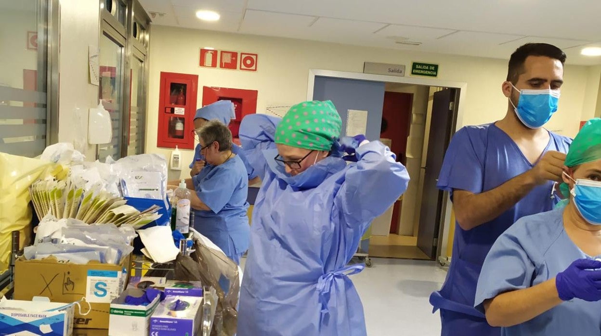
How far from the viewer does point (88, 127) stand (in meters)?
2.19

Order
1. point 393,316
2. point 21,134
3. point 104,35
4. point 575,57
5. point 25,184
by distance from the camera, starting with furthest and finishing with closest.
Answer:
point 575,57
point 393,316
point 104,35
point 21,134
point 25,184

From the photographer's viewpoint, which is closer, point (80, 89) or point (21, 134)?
point (21, 134)

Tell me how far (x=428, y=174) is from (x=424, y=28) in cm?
234

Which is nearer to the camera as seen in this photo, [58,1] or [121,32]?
[58,1]

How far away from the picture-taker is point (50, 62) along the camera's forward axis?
1712mm

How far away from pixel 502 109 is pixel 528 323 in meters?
4.19

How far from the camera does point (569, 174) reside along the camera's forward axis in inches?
45.6

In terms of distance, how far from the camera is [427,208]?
5.30 m

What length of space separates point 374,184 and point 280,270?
1.43 ft

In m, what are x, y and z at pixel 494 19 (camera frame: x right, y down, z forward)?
(1.39, -1.06, 3.05)

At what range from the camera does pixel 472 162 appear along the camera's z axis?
150 centimetres

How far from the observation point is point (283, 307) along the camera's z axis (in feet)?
4.43

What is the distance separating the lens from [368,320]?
333 cm

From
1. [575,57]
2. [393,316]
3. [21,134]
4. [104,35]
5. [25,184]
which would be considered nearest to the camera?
[25,184]

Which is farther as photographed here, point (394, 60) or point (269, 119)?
point (394, 60)

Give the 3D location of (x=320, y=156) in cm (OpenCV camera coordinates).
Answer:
(7, -4, 151)

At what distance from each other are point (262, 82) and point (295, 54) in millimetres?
453

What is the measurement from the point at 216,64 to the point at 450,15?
229 centimetres

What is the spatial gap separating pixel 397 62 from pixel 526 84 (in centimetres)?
314

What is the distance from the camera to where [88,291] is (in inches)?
43.4

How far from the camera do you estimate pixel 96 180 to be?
4.32ft

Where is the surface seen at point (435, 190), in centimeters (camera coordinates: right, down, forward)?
(161, 27, 507)
